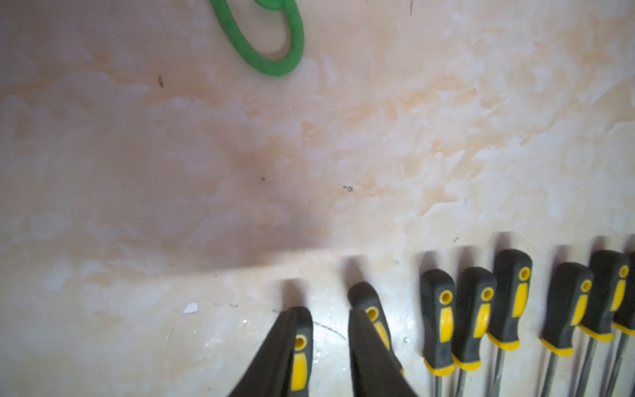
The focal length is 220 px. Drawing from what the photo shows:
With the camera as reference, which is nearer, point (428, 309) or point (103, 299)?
point (103, 299)

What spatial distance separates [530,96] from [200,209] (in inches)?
8.03

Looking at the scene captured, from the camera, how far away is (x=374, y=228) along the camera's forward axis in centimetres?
12.9

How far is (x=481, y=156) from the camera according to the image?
138 millimetres

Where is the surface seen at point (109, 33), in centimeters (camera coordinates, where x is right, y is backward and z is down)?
(-8.9, -9.4, -6.4)

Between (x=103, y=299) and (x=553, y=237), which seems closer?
(x=103, y=299)

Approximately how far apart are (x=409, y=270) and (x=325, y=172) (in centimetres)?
7.7

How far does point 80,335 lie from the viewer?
0.106m

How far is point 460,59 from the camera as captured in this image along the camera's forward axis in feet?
0.417

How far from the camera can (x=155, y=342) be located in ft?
0.370

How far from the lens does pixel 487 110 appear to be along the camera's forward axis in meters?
0.135

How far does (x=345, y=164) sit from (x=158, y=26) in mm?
103

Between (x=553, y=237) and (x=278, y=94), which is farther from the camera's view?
(x=553, y=237)

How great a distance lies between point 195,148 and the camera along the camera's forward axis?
0.347 feet

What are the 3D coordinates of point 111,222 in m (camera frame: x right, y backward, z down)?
(-0.096, -0.103, 0.011)

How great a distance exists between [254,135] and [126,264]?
8.3 centimetres

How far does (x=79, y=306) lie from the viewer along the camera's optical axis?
10.4cm
